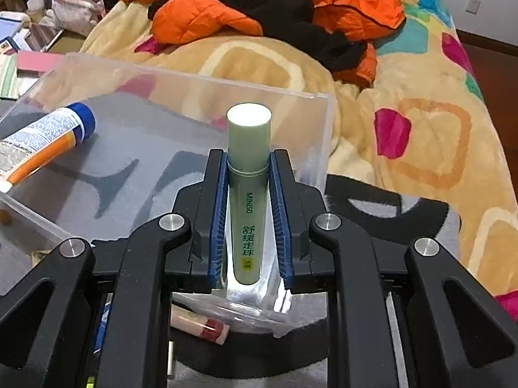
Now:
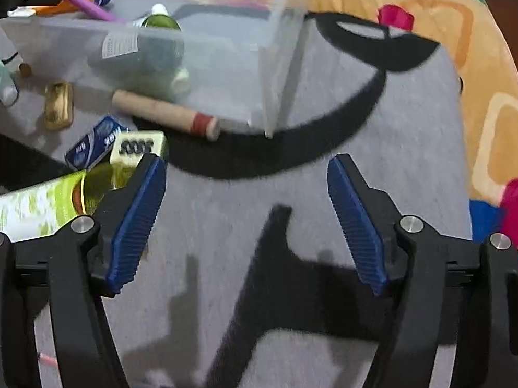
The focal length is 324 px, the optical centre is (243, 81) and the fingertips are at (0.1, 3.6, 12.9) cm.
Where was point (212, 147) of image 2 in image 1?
[220, 347]
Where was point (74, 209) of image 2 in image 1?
out of view
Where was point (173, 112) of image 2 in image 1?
[183, 319]
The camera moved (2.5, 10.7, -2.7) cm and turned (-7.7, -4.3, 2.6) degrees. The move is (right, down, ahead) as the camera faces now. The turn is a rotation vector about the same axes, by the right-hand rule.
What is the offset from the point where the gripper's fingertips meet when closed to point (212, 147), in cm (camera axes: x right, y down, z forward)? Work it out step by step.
Match in image 1: (220, 347)
Lens distortion: too large to triangulate
Estimated depth ≈ 20.4 cm
Right of the camera ≈ -2.0 cm
Down from the camera ≈ 4.3 cm
Offset = (right, down, depth) - fingertips = (-2.0, 4.3, 20.4) - (0.1, 3.6, 12.9) = (-2.1, 0.7, 7.5) cm
Would closing now pinch that exact spot? no
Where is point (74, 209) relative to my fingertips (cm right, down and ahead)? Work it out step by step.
Match in image 1: out of view, so can't triangulate
Estimated depth ≈ 14.1 cm
Right of the camera ≈ -8.7 cm
Down from the camera ≈ 6.7 cm
Offset = (right, down, depth) - fingertips = (-8.7, 6.7, 14.1) - (0.1, 3.6, 12.9) = (-8.8, 3.1, 1.2) cm
Would closing now pinch that exact spot? no
